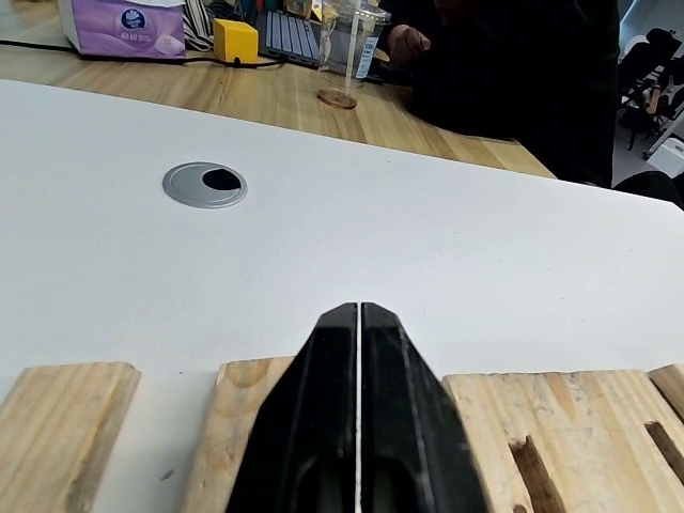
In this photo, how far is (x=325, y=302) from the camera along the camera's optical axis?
207mm

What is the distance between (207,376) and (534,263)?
11.18 inches

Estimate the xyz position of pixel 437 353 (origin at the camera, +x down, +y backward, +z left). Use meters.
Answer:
(0.045, -0.203, -0.054)

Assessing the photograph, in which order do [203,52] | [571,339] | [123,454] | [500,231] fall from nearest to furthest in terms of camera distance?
[123,454]
[571,339]
[500,231]
[203,52]

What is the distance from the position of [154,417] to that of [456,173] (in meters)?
0.376

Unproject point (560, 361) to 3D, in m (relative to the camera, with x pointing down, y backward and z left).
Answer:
(0.056, -0.223, -0.144)

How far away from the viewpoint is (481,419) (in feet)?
0.495

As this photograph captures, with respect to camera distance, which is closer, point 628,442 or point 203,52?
point 628,442

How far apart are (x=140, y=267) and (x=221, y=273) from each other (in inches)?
1.75

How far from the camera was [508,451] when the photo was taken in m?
0.143

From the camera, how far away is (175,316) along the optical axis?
0.572ft

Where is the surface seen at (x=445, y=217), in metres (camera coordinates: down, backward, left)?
(-0.062, -0.315, -0.091)

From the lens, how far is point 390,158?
372 millimetres

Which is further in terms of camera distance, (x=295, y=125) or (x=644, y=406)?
(x=295, y=125)

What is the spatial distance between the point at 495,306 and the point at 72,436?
250mm

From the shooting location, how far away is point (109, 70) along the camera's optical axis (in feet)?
1.264

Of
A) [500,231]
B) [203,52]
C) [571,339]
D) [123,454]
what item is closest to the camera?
[123,454]

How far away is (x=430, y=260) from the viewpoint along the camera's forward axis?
26.4cm

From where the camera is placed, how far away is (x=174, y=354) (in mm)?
160

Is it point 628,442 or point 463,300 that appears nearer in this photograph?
point 628,442

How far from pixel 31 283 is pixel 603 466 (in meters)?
0.295

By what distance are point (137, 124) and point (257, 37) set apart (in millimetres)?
307

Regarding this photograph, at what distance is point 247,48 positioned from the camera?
1.610 ft
